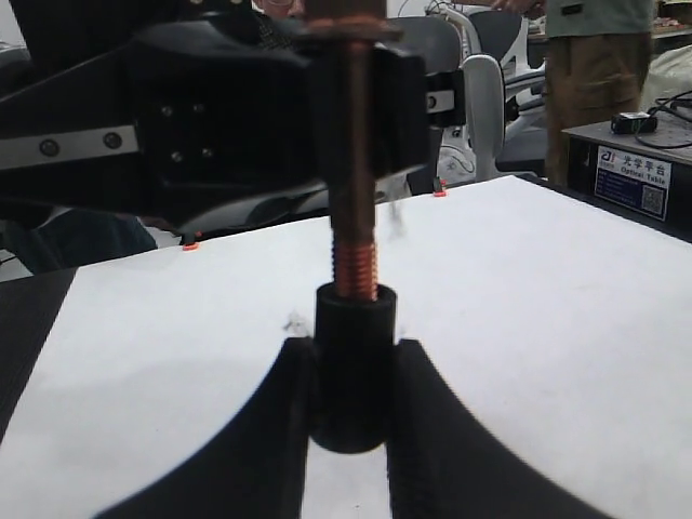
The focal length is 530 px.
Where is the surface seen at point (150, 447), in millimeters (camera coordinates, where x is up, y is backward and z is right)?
(-140, -353, -133)

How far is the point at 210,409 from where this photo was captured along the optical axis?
0.383 metres

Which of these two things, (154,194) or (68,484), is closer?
(154,194)

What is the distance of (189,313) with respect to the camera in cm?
53.1

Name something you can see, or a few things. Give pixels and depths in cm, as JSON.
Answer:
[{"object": "black sleeve", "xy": [354, 368], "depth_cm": 10.6}]

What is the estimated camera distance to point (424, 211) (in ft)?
2.452

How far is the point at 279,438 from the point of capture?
0.077 meters

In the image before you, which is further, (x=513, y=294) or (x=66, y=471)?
(x=513, y=294)

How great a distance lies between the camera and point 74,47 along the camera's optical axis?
0.504 ft

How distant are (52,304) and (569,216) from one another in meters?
0.617

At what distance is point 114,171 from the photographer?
13.4cm

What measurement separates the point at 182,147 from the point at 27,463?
33.2 centimetres

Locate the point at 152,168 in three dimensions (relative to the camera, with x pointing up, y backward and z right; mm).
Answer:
(16, -129, -48)

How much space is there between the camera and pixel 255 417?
8.3 centimetres

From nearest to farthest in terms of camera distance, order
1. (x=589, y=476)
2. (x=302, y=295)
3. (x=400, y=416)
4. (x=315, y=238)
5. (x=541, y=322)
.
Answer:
(x=400, y=416)
(x=589, y=476)
(x=541, y=322)
(x=302, y=295)
(x=315, y=238)

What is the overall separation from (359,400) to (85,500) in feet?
0.950

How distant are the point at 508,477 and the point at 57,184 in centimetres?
12.6

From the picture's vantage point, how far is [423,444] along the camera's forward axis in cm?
7.7
